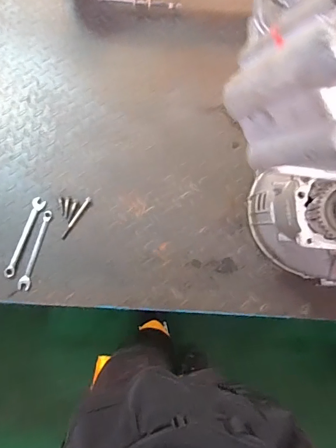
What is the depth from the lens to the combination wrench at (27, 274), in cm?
78.5
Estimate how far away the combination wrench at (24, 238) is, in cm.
80.0
